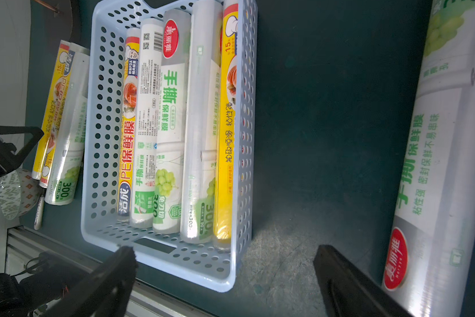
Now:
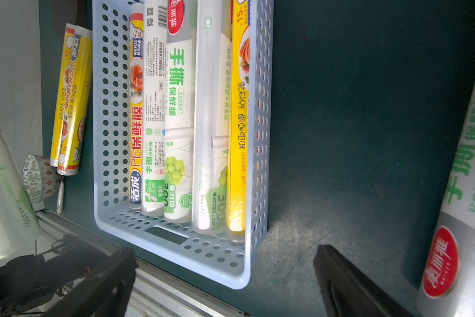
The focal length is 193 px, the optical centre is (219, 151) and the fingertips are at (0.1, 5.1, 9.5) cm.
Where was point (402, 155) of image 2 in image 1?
[364, 168]
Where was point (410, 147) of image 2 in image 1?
[369, 161]
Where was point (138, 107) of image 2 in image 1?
[130, 122]
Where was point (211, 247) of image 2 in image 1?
[198, 255]
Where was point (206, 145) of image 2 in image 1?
[196, 158]
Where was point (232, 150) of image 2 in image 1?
[220, 163]
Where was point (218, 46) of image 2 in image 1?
[209, 70]
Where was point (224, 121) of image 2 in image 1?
[212, 137]
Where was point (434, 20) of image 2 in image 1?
[382, 60]
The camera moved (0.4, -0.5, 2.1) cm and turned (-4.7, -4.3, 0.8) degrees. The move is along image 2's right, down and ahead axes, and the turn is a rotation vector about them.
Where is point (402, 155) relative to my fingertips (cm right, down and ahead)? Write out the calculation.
Same point in image 1: (364, 168)
Lens distortion: small, but non-square pixels can throw off triangulation
Estimated depth ≈ 18.1 cm
Right of the camera = (x - centre x) * depth / focal length = (402 - 219) * 18.1 / 193 = 17.2 cm
Down from the camera = (y - centre y) * depth / focal length = (155 - 151) * 18.1 / 193 = 0.4 cm
From the fingertips = (right, down, depth) - fingertips = (17.2, 0.4, 18.1) - (0.1, 5.1, 9.5) = (17.1, -4.7, 8.6) cm
Is that point where the fingertips would close? no
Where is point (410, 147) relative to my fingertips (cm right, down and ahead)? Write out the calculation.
Same point in image 1: (369, 161)
Lens distortion: small
Without the rotation = (369, 161) rotated by (4.7, 4.3, -0.8) degrees = (394, 143)
Shift in x = 394 - 410 = -16 px
Pixels from centre = 394 - 219 = 175 px
Depth = (focal length * move right - pixels from centre * move ahead) / shift = (193 * 0.4 - 175 * 2.1) / (-16) = (77.2 - 367.5) / (-16) = -290.3 / (-16) = 18.1 cm
Right of the camera = (x - centre x) * depth / focal length = (410 - 219) * 18.1 / 193 = 17.9 cm
Down from the camera = (y - centre y) * depth / focal length = (147 - 151) * 18.1 / 193 = -0.4 cm
From the fingertips = (right, down, depth) - fingertips = (17.9, -0.4, 18.1) - (0.1, 5.1, 9.5) = (17.8, -5.5, 8.6) cm
Is that point where the fingertips would close? no
